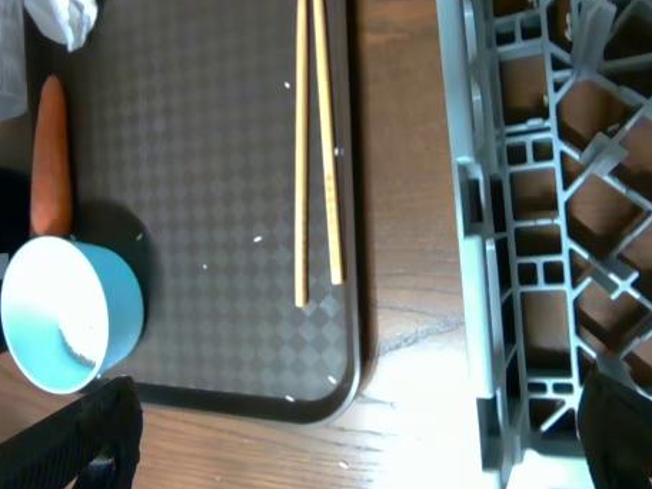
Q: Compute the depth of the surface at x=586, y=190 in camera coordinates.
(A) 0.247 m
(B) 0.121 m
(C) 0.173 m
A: A
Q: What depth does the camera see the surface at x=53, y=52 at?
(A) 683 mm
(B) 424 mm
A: B
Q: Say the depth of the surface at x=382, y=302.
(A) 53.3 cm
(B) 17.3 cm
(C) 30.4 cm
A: C
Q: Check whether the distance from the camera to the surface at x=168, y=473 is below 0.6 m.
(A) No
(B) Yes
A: B
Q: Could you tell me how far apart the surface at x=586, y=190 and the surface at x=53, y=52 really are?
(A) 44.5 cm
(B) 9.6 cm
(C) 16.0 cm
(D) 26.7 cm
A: A
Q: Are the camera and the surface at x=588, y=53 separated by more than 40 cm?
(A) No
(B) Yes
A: A
